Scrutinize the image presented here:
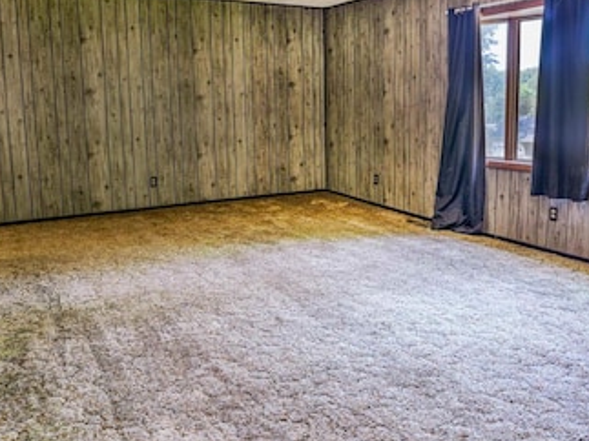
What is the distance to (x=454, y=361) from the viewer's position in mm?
2635

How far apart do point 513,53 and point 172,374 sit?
12.5ft

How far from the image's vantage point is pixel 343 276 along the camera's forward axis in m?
3.92

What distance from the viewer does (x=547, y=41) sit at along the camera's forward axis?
4.07 m

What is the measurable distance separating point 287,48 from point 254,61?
466mm

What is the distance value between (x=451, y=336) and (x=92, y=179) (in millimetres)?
4483

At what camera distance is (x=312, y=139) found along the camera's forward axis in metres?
7.20

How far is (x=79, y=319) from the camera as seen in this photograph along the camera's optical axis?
3.28 m

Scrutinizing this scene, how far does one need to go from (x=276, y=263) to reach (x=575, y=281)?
209cm

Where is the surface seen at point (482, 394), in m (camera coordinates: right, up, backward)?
(0.78, -0.72, -2.35)

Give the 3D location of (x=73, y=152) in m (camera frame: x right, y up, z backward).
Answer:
(-2.31, 0.74, -5.97)

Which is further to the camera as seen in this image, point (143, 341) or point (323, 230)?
point (323, 230)

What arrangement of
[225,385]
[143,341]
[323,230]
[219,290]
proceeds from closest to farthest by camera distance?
[225,385] → [143,341] → [219,290] → [323,230]

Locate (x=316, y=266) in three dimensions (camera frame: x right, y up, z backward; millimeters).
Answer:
(168, -332, -4138)

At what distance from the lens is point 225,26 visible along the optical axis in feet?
21.2

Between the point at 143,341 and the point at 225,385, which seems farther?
the point at 143,341

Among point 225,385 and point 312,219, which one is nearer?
point 225,385

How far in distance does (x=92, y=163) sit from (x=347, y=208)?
2809mm

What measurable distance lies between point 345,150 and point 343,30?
1466 millimetres

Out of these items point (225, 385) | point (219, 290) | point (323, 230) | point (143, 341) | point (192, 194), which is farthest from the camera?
point (192, 194)

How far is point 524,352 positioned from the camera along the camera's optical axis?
8.85ft

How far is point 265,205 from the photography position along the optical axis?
21.4ft

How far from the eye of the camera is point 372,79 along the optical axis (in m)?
6.20
